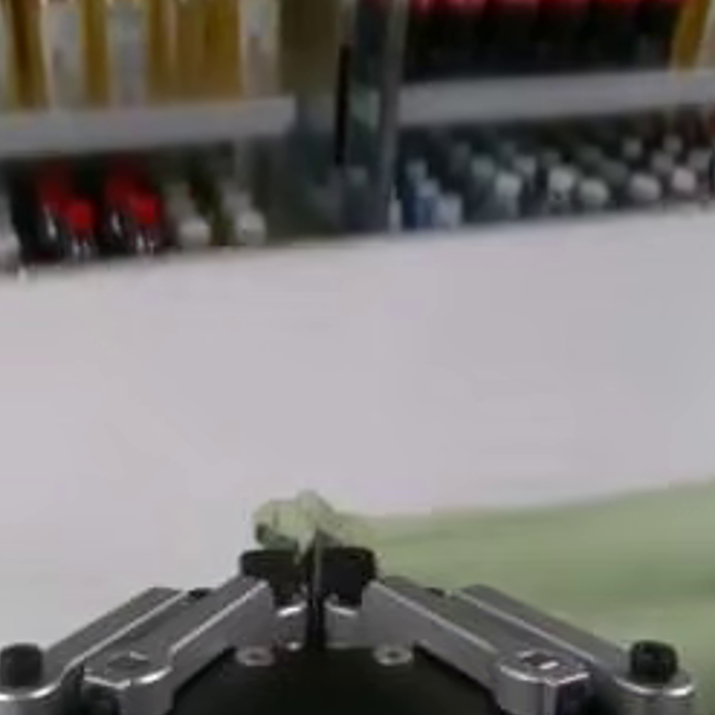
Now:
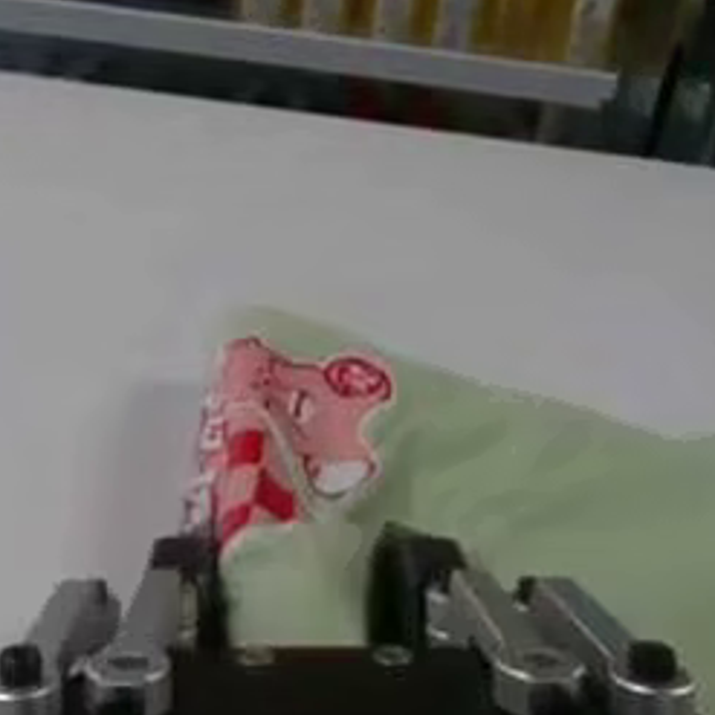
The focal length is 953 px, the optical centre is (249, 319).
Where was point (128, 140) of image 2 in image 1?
out of view
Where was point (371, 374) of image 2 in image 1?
hidden
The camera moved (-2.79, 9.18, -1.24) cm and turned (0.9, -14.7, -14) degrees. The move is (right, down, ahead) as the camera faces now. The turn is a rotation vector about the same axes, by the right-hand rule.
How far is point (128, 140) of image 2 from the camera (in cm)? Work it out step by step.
Same point in image 1: out of view, so can't triangulate
Depth ≈ 50.1 cm
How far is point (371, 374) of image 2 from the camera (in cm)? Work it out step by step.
Same point in image 1: hidden, so can't triangulate
Depth ≈ 31.7 cm
